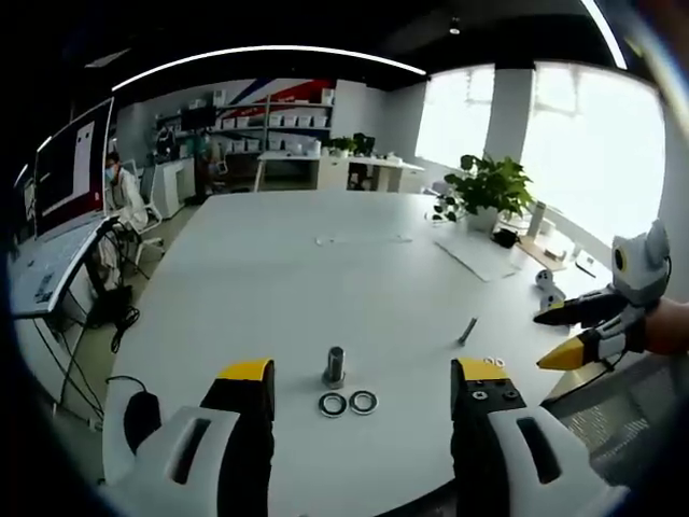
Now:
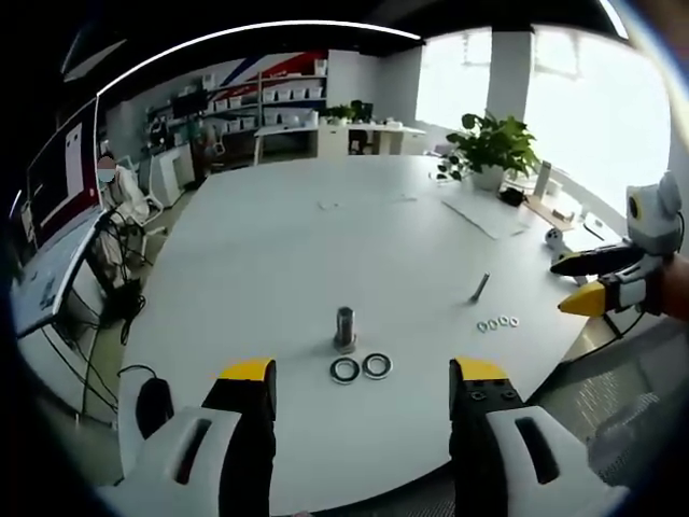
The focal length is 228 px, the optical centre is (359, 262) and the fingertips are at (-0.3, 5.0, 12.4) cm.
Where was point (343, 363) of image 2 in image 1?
[332, 397]
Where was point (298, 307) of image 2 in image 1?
[290, 341]
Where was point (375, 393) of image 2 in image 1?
[361, 427]
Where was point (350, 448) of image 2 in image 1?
[336, 476]
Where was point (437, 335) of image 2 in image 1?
[423, 375]
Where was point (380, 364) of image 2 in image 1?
[366, 401]
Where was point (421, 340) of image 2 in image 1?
[407, 380]
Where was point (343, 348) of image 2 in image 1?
[332, 384]
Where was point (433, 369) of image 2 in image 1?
[417, 406]
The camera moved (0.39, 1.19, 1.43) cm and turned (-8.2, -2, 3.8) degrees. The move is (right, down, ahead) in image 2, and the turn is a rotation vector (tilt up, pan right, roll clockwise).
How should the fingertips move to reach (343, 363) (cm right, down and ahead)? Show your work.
Match in image 1: (332, 397)
Lens distortion: too large to triangulate
Depth ≈ 26.2 cm
Right of the camera ≈ -2.0 cm
Down from the camera ≈ 12.5 cm
Offset = (right, down, depth) - fingertips = (-2.0, 12.5, 26.2) - (-0.3, 5.0, 12.4) = (-1.7, 7.5, 13.8) cm
Between the fingers? no
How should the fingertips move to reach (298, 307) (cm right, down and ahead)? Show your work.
Match in image 1: (290, 341)
Lens distortion: small
Without the rotation = (290, 341) rotated by (8.2, 2, -3.8) degrees = (305, 309)
Shift in x = 305 - 298 = 7 px, too small to triangulate
Depth ≈ 32.9 cm
Right of the camera ≈ -9.1 cm
Down from the camera ≈ 6.8 cm
Offset = (right, down, depth) - fingertips = (-9.1, 6.8, 32.9) - (-0.3, 5.0, 12.4) = (-8.8, 1.8, 20.5) cm
Between the fingers? no
